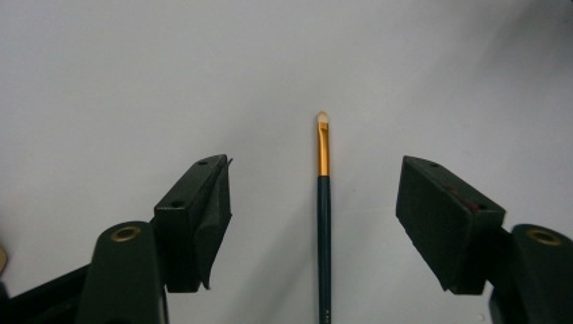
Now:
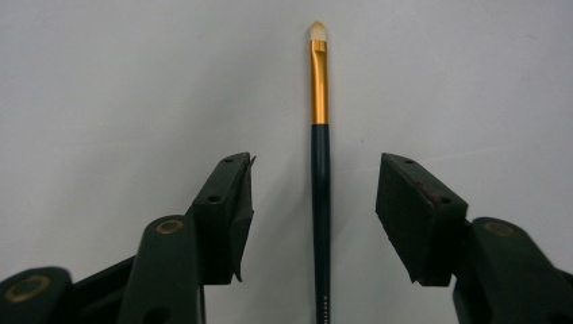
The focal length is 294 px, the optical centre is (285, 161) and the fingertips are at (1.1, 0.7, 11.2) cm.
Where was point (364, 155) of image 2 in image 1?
[356, 201]
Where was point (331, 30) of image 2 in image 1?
[332, 116]
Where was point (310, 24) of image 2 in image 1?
[317, 113]
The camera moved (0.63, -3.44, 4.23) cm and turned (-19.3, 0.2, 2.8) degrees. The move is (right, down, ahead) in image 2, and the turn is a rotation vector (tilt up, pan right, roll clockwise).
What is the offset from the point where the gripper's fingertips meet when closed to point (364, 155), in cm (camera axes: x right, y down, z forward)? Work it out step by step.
Same point in image 1: (356, 201)
Lens distortion: small
Corrected for the turn = (356, 201) rotated by (19.3, -0.2, -2.8) degrees = (355, 97)
Shift in y = 97 - 155 = -58 px
Pixels from centre = 97 - 161 = -64 px
Depth = (focal length × move down - pixels from centre × move ahead) / shift = (294 × (-3.44) - (-64) × 4.23) / (-58) = (-1011.36 - (-270.72)) / (-58) = -740.64 / (-58) = 12.8 cm
Right of the camera = (x - centre x) × depth / focal length = (364 - 285) × 12.8 / 294 = 3.4 cm
Down from the camera = (y - centre y) × depth / focal length = (155 - 161) × 12.8 / 294 = -0.3 cm
From the fingertips = (right, down, depth) - fingertips = (3.4, -0.3, 12.8) - (1.1, 0.7, 11.2) = (2.3, -1.0, 1.6) cm
Between the fingers? no
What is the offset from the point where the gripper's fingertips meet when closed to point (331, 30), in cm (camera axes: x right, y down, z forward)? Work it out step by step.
Same point in image 1: (332, 116)
Lens distortion: small
Corrected for the turn = (332, 116) rotated by (19.3, -0.2, -2.8) degrees = (331, 2)
Shift in y = 2 - 30 = -28 px
Pixels from centre = 2 - 161 = -159 px
Depth = (focal length × move down - pixels from centre × move ahead) / shift = (294 × (-3.44) - (-159) × 4.23) / (-28) = (-1011.36 - (-672.57)) / (-28) = -338.79 / (-28) = 12.1 cm
Right of the camera = (x - centre x) × depth / focal length = (331 - 285) × 12.1 / 294 = 1.9 cm
Down from the camera = (y - centre y) × depth / focal length = (30 - 161) × 12.1 / 294 = -5.4 cm
From the fingertips = (right, down, depth) - fingertips = (1.9, -5.4, 12.1) - (1.1, 0.7, 11.2) = (0.8, -6.1, 0.9) cm
Between the fingers? no
